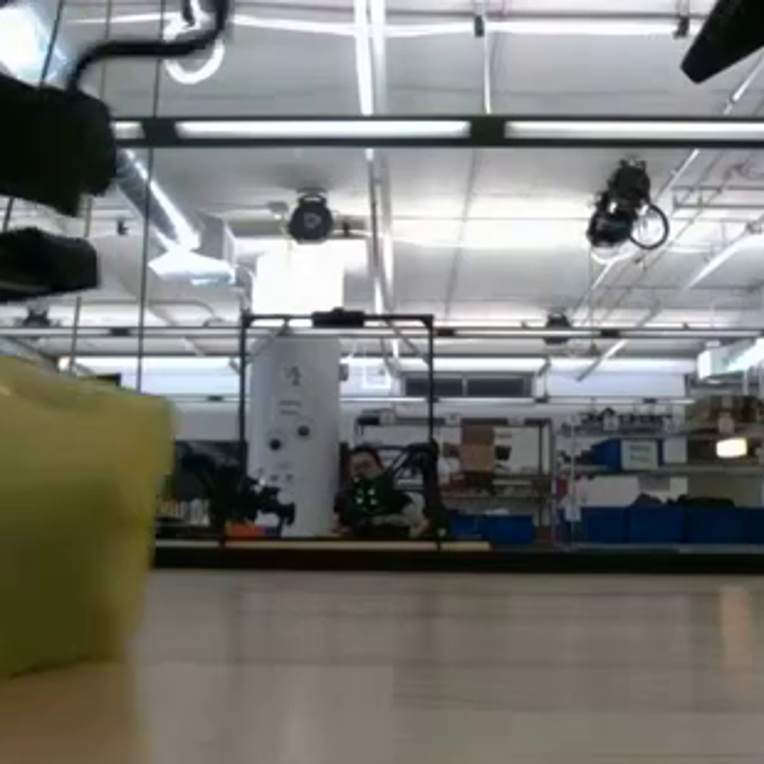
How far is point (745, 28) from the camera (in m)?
0.281
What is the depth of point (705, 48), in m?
0.323
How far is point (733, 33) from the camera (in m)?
0.283
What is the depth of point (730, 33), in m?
0.283
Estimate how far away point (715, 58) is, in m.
0.324
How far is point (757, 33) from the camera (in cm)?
28.1
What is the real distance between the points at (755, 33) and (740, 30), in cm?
0.5
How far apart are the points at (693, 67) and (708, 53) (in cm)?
0.8
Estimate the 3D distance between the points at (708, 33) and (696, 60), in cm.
1.1
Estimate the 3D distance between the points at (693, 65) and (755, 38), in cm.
4.5
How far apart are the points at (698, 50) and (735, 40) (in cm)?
4.3
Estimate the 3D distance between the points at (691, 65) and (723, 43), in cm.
4.2
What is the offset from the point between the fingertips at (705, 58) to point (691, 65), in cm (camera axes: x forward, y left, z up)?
1.8, -0.1, 0.6
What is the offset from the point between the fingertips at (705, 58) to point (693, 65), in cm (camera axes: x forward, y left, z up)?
1.8, -0.2, 0.6
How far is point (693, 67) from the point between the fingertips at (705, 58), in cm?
1.9
